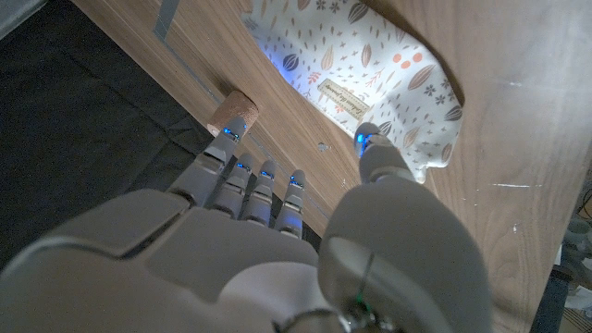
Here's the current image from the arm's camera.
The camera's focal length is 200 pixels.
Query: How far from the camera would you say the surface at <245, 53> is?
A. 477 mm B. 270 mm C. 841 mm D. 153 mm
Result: B
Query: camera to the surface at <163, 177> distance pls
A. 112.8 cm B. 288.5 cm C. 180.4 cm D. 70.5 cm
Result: D
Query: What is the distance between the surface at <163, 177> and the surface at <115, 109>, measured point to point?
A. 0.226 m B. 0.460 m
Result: A
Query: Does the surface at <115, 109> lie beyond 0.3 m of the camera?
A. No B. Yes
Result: B
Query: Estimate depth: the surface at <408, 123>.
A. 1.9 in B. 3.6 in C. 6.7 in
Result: C
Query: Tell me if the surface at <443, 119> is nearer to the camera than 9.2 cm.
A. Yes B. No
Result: B
